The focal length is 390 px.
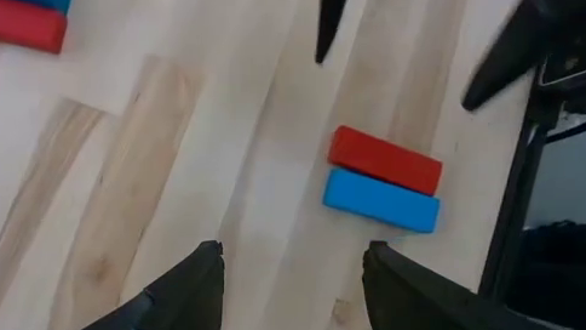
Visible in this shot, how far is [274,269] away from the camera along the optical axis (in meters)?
0.260

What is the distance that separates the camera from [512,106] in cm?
31.2

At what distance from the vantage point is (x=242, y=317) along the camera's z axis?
0.251 metres

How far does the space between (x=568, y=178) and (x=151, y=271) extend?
1.295m

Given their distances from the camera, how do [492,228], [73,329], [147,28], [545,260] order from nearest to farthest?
[73,329] < [147,28] < [492,228] < [545,260]

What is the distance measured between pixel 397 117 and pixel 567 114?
0.387 ft

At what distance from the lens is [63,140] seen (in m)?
0.246

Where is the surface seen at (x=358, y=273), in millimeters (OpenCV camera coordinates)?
(45, 75, 271)

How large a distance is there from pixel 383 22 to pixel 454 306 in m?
0.267

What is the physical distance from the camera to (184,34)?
0.271 m

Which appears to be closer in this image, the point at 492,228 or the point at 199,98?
the point at 199,98

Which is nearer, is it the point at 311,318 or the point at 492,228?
the point at 311,318

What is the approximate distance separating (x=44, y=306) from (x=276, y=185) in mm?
169

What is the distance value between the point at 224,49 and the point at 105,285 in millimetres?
177

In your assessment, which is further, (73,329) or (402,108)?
(402,108)

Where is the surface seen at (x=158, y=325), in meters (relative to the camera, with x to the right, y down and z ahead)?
(-0.021, 0.025, 0.059)

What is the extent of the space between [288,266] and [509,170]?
179mm

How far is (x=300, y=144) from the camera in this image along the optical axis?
27.6 centimetres

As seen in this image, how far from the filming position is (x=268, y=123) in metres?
0.274

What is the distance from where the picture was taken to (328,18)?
17.4 centimetres

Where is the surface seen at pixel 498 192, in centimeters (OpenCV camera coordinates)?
(14.9, 2.1, 29.9)

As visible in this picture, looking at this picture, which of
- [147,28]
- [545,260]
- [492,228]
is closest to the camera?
[147,28]

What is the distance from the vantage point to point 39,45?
0.243m
